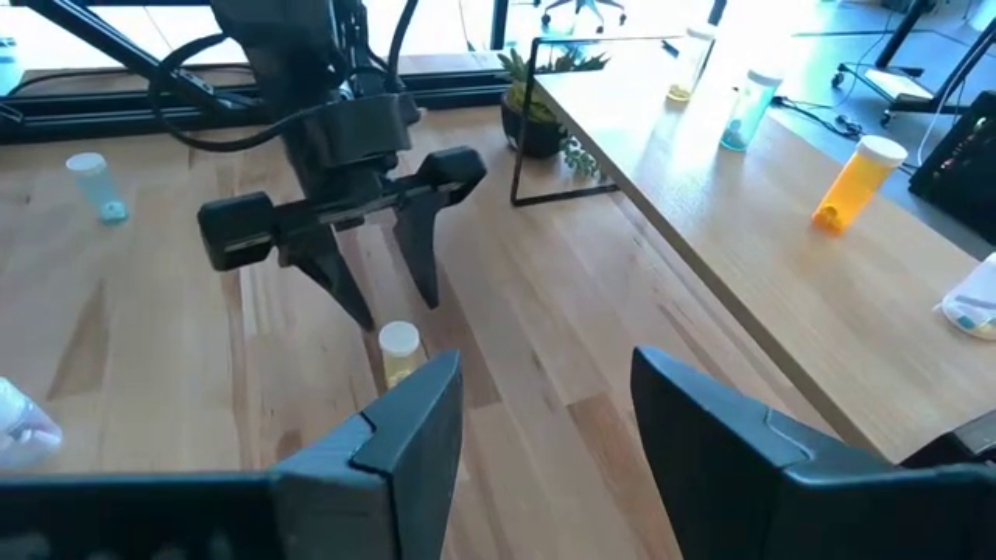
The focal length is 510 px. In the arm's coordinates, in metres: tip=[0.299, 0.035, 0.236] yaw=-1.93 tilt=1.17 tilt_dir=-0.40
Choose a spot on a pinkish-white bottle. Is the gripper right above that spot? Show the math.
Pinkish-white bottle: pixel (28, 430)
Going straight down, the gripper lands: below the picture
Gap right in the picture ≈ -0.282 m
Gap up in the picture ≈ 0.088 m
Picture right, in the arm's axes = (cos(yaw), sin(yaw)) = (cos(-1.93), sin(-1.93)) = (-0.352, -0.936)
Picture up, in the arm's axes = (-sin(yaw), cos(yaw)) = (0.936, -0.352)
Move = gap right * picture right + gap up * picture up = -0.282 * (-0.352, -0.936) + 0.088 * (0.936, -0.352) = (0.182, 0.233) m
Goal = tip + move = (0.299, 0.035) + (0.182, 0.233) = (0.481, 0.268) m
Distance to move = sqrt(0.182^2 + 0.233^2) = 0.296 m
Lined up (within 0.02 m)? 0.296 >= 0.02, so no
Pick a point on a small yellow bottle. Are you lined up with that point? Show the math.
Small yellow bottle: pixel (399, 341)
Going straight down, the gripper lands: below the picture
Gap right in the picture ≈ -0.070 m
Gap up in the picture ≈ 0.151 m
Picture right, in the arm's axes = (cos(yaw), sin(yaw)) = (cos(-1.93), sin(-1.93)) = (-0.352, -0.936)
Picture up, in the arm's axes = (-sin(yaw), cos(yaw)) = (0.936, -0.352)
Move = gap right * picture right + gap up * picture up = -0.070 * (-0.352, -0.936) + 0.151 * (0.936, -0.352) = (0.166, 0.012) m
Goal = tip + move = (0.299, 0.035) + (0.166, 0.012) = (0.465, 0.047) m
Distance to move = sqrt(0.166^2 + 0.012^2) = 0.166 m
Lined up (within 0.02 m)? 0.166 >= 0.02, so no
